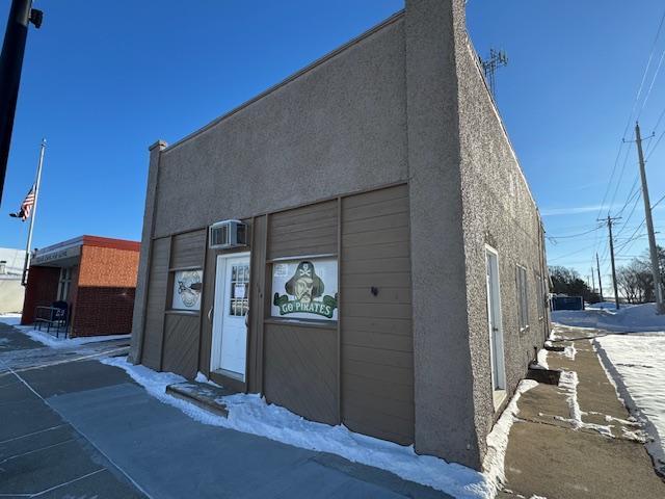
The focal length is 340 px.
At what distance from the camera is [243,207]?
19.0 feet

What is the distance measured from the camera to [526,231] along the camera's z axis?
849cm

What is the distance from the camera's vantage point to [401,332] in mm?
3639

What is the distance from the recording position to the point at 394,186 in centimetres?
394

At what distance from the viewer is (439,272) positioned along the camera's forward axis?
11.1ft

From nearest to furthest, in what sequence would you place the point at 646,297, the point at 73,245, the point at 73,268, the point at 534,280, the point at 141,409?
the point at 141,409 → the point at 534,280 → the point at 73,245 → the point at 73,268 → the point at 646,297

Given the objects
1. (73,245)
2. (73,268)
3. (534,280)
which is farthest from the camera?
(73,268)

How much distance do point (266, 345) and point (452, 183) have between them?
11.3ft

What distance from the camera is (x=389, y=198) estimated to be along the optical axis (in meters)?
3.96

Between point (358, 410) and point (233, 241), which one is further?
point (233, 241)

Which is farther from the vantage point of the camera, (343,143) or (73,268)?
(73,268)

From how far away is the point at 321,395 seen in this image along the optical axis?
168 inches

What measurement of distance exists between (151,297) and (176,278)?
1.05m

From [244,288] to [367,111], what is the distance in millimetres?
3472

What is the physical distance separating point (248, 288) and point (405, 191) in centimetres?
303

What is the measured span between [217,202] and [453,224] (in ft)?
14.9

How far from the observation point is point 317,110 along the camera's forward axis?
4879mm

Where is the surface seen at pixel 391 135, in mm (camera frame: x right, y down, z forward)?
(694, -1345, 4004)

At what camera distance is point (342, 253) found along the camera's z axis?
431 cm

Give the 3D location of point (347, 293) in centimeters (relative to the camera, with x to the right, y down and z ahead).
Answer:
(19, 54, 417)

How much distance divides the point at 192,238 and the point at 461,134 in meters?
5.52

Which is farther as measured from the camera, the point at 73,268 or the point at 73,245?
the point at 73,268

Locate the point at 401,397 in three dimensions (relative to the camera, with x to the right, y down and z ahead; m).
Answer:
(0.72, 1.55, 3.54)
